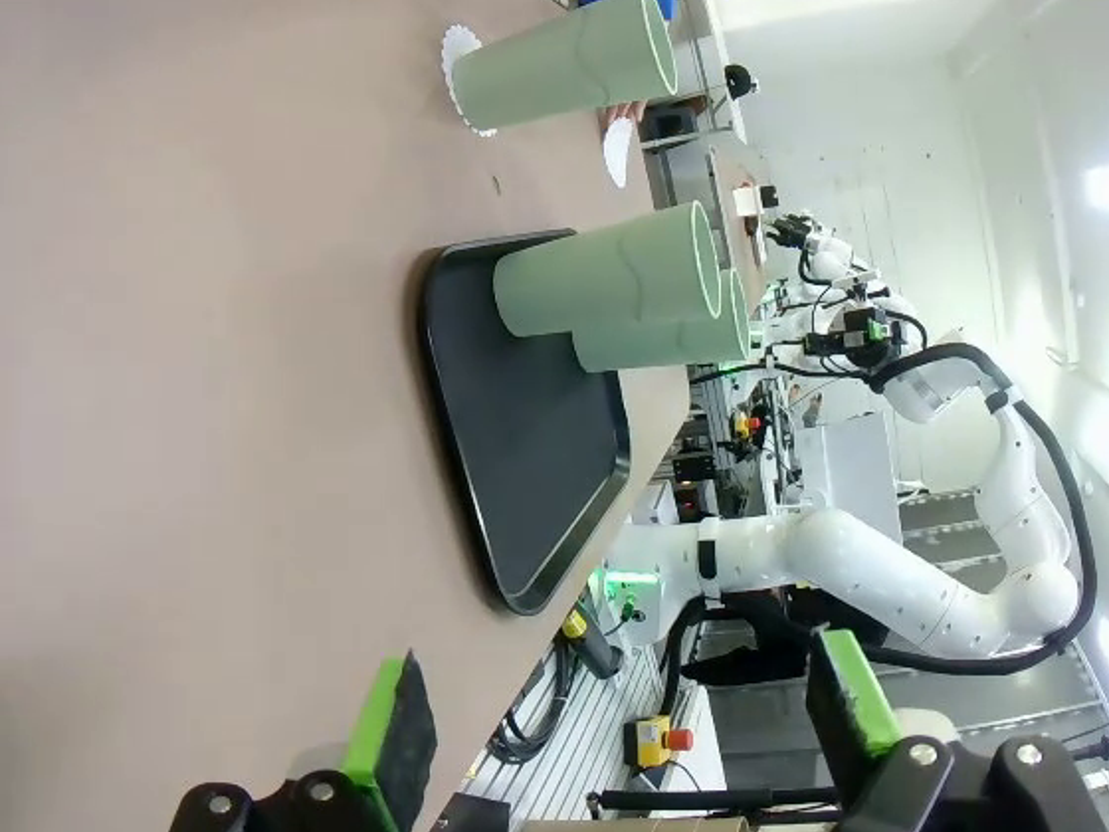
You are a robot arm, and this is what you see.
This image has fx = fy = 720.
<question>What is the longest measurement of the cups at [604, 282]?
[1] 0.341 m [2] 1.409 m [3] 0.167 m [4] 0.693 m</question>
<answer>3</answer>
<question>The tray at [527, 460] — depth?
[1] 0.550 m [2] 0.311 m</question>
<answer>1</answer>
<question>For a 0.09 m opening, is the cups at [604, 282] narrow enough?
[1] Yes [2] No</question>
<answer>1</answer>
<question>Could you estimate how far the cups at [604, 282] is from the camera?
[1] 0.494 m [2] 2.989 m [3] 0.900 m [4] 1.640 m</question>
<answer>1</answer>
